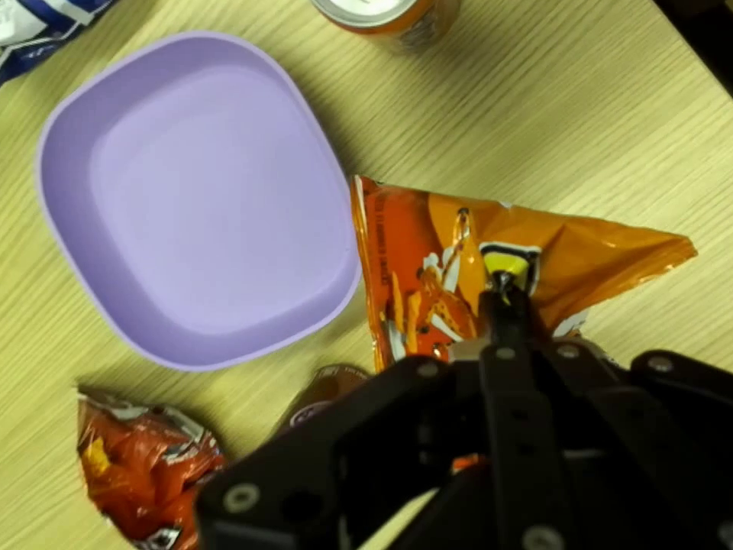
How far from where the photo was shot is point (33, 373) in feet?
1.417

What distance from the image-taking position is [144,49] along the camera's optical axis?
0.311 meters

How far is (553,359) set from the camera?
12.1 centimetres

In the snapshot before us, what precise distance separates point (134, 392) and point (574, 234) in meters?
0.360

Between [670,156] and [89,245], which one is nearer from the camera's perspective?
[670,156]

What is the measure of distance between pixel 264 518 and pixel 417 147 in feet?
0.881

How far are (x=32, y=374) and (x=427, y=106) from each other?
349 mm

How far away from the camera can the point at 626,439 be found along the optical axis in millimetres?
86

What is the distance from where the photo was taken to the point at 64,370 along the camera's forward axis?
16.72 inches

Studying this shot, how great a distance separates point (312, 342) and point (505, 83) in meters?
0.201

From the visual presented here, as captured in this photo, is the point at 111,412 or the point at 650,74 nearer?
the point at 650,74

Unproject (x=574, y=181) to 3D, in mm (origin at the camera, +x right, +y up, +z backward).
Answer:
(118, 53, -309)

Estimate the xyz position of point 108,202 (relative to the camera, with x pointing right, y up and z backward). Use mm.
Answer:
(-168, 47, -375)

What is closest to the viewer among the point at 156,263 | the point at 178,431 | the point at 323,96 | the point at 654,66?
the point at 654,66

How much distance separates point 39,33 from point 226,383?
0.237m

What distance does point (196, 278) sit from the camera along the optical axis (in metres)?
0.377

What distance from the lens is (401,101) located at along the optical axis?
31.8 centimetres

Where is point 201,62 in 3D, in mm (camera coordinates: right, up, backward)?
(-95, 123, -328)

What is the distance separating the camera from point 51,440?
447mm

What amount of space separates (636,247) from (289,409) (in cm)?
22.7

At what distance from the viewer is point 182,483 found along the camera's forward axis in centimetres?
37.8

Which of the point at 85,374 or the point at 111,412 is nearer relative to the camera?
the point at 111,412

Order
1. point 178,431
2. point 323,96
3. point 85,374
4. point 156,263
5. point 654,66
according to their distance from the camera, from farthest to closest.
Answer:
point 85,374
point 156,263
point 178,431
point 323,96
point 654,66
